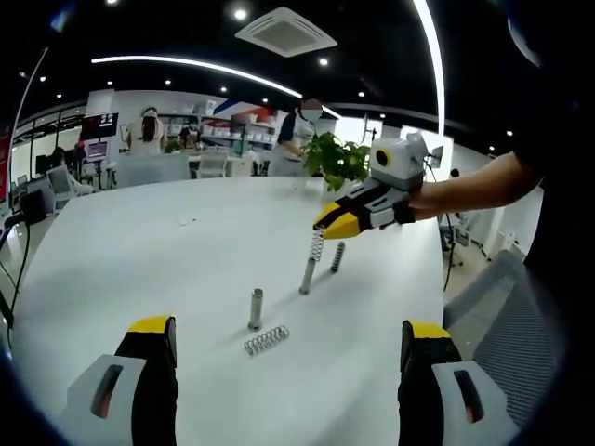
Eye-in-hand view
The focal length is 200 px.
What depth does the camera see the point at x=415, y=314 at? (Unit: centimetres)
25.5 cm.
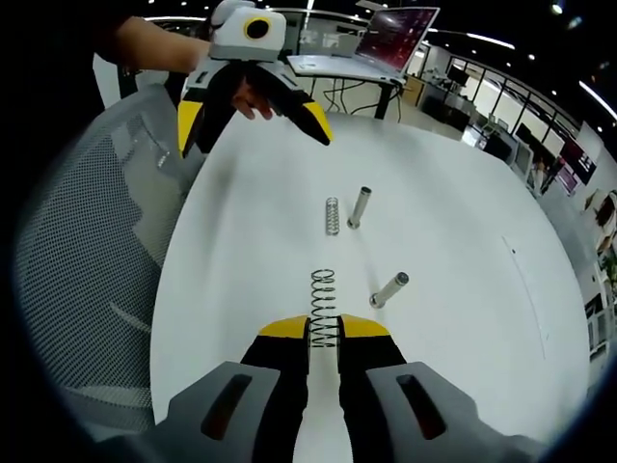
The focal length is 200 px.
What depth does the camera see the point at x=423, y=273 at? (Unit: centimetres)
22.1 cm.
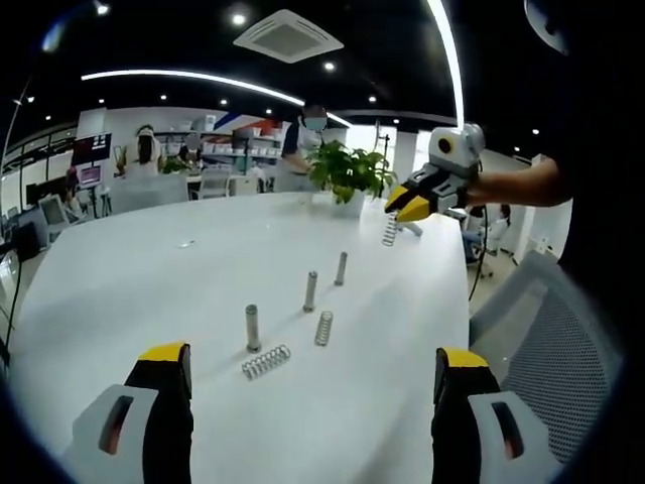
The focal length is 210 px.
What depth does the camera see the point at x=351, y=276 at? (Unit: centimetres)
39.3 cm.
